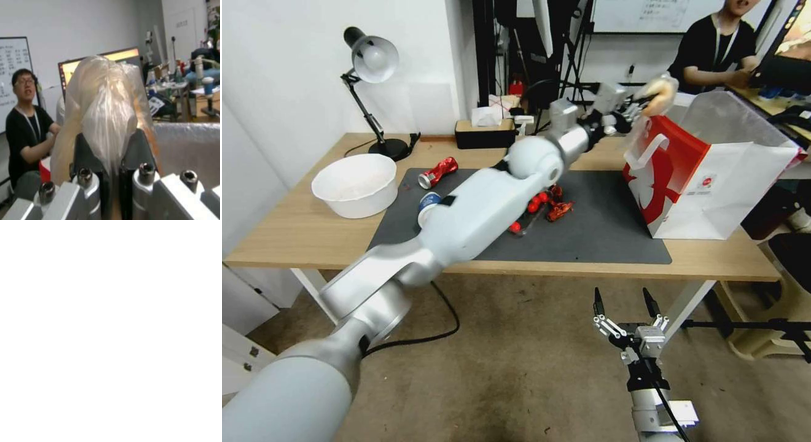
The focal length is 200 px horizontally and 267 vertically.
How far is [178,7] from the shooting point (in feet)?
16.528

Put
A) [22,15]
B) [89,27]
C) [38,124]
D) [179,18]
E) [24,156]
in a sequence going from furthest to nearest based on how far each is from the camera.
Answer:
[179,18]
[89,27]
[22,15]
[38,124]
[24,156]

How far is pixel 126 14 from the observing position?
5.266 metres

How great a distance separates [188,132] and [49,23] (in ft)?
10.251

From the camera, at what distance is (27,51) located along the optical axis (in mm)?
2627

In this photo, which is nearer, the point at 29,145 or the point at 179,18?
the point at 29,145

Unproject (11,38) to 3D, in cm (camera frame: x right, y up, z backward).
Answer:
(-127.0, 69.5, -241.9)

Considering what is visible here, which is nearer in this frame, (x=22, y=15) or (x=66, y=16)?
(x=22, y=15)

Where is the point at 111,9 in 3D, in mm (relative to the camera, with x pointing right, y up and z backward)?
(32, 1781, -4686)

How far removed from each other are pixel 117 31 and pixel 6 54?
3053 mm

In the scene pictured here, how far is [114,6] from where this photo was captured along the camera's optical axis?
476.9cm

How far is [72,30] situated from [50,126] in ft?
6.781

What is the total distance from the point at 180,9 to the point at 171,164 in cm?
528.1

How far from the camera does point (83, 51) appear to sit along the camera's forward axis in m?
3.758

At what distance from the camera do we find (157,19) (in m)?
5.482

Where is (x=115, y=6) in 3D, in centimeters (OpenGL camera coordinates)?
(11.1, 188.0, -479.9)

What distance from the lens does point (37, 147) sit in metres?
1.559

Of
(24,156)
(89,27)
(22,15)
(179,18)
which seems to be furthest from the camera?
(179,18)

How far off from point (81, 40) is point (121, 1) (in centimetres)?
192.7

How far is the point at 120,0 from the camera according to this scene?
504.3 cm

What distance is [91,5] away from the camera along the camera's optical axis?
404.1 cm

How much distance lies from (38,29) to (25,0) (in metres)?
0.346
